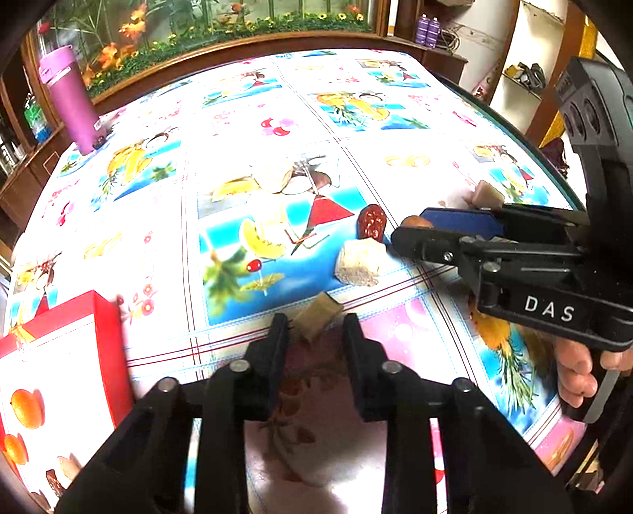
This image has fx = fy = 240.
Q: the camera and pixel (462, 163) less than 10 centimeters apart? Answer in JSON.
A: {"result": false}
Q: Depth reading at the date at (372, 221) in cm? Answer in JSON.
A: {"result_cm": 14.6}
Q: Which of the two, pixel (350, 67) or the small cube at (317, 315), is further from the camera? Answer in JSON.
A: {"result": "pixel (350, 67)"}
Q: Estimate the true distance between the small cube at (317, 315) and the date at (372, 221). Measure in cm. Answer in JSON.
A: {"result_cm": 7.0}
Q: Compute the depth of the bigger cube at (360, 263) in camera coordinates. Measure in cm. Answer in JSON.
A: {"result_cm": 12.2}
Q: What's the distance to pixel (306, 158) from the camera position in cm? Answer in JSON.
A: {"result_cm": 19.5}
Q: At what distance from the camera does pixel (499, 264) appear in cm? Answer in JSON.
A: {"result_cm": 7.2}
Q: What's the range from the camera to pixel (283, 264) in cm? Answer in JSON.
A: {"result_cm": 14.5}
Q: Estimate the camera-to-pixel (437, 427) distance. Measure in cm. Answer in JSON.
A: {"result_cm": 9.3}
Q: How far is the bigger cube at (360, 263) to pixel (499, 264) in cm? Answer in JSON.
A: {"result_cm": 6.8}
